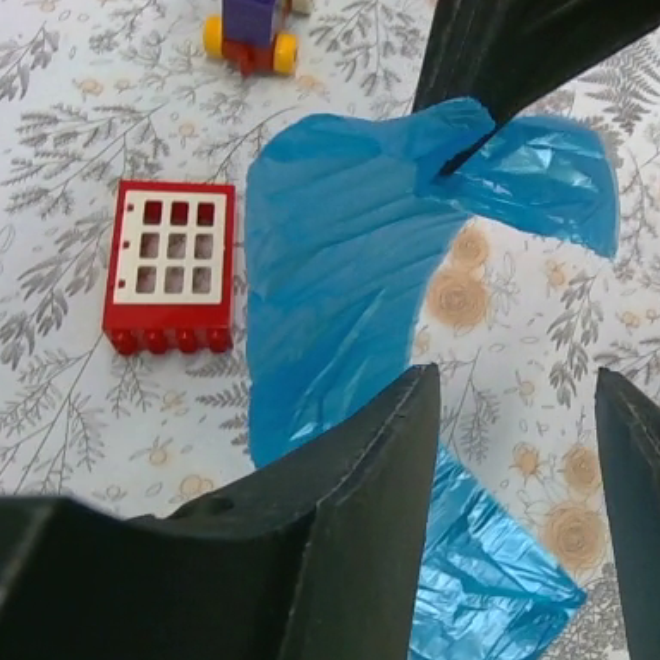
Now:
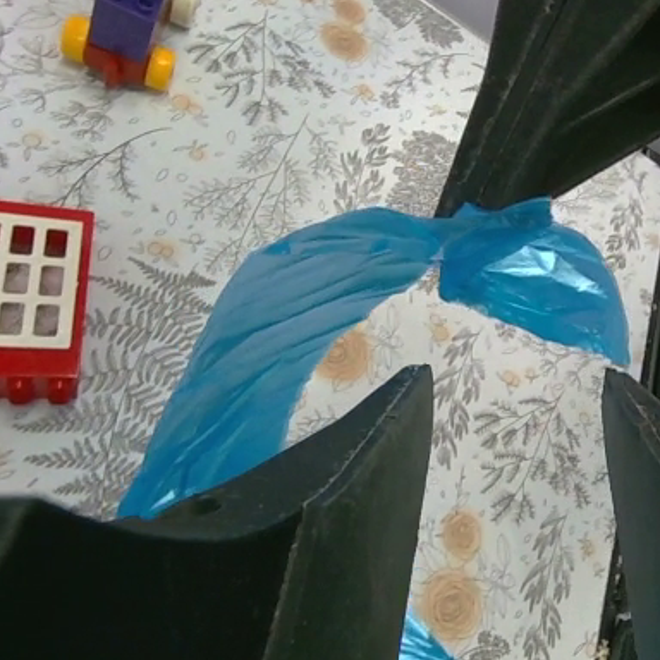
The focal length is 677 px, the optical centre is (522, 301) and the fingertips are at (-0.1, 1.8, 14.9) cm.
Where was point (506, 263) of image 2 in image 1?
[504, 164]
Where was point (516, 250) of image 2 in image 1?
[514, 150]
